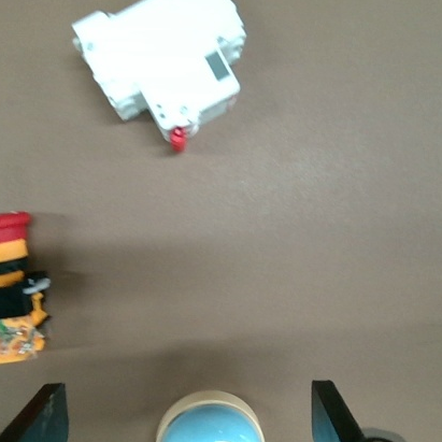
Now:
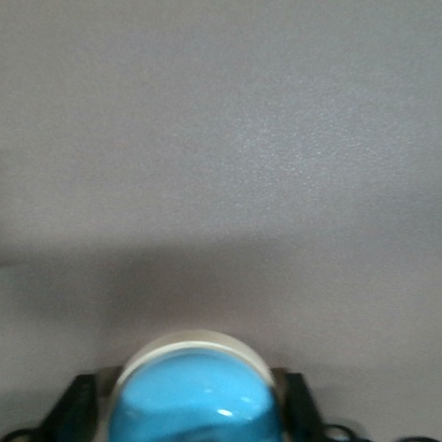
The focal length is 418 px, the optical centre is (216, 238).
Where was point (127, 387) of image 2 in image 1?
[170, 428]
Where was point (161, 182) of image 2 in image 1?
[189, 298]
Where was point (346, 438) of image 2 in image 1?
on the gripper
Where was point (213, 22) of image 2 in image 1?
[226, 203]
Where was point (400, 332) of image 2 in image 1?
hidden
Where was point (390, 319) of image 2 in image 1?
hidden
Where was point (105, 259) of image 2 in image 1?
[151, 343]
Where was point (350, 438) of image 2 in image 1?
on the gripper
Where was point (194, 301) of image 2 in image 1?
[204, 370]
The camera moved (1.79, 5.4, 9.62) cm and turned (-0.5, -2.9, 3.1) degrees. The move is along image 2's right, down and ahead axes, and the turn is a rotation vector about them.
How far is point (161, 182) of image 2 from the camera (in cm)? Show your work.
In image 1: (189, 298)
Lens distortion: small
Corrected for the turn = (189, 298) rotated by (0.5, 2.9, -3.1) degrees = (213, 295)
Shift in y = 295 - 182 = 113 px
Pixels from centre = 295 - 238 = 57 px
Depth = (focal length * move down - pixels from centre * move ahead) / shift = (418 * 5.4 - 57 * 9.62) / 113 = (2257.2 - 548.34) / 113 = 1708.86 / 113 = 15.1 cm
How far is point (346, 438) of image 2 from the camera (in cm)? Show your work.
In image 1: it moves with the camera, so can't triangulate
Estimated depth ≈ 10.7 cm
